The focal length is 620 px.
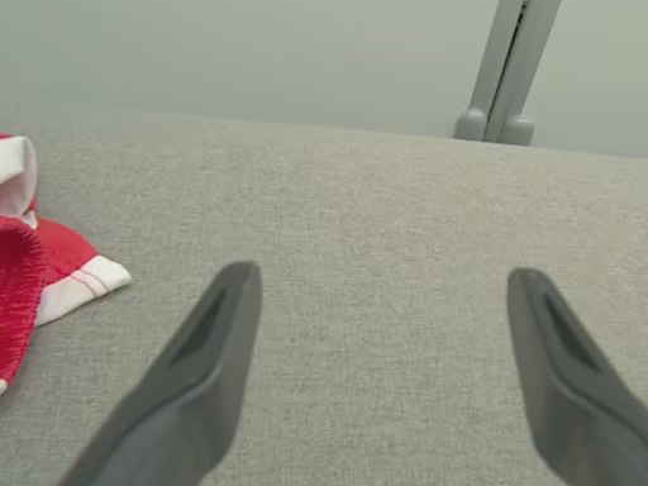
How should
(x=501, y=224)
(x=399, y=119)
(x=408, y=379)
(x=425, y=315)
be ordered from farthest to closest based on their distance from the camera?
(x=399, y=119) > (x=501, y=224) > (x=425, y=315) > (x=408, y=379)

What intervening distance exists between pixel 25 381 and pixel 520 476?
0.193m

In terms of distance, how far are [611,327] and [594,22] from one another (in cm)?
57.5

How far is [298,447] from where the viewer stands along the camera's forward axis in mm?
230

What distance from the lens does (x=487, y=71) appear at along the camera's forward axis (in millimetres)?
778

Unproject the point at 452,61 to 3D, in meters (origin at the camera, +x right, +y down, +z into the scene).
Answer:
(0.162, -0.228, 0.764)

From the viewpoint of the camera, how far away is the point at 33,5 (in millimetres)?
702

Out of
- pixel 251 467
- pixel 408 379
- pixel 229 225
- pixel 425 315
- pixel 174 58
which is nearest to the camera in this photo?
pixel 251 467

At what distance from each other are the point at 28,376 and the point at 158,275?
0.237 ft

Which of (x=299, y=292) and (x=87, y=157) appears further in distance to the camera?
(x=87, y=157)

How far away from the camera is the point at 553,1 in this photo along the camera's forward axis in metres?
0.723

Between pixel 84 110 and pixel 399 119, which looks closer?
pixel 84 110

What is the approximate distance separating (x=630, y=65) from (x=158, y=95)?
0.602 m

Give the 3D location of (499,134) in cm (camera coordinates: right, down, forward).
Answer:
(24.2, -14.9, 83.4)

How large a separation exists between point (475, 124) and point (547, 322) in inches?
30.15

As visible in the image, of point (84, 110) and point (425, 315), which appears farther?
point (84, 110)

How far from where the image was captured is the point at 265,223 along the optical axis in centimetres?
33.3

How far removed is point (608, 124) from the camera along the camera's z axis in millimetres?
827

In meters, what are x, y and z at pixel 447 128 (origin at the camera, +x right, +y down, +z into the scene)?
(0.167, -0.154, 0.822)

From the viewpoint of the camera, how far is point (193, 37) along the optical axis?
73.3 cm

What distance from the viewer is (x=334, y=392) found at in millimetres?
250

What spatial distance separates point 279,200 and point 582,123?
2.048 feet

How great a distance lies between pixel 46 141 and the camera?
38.0 cm
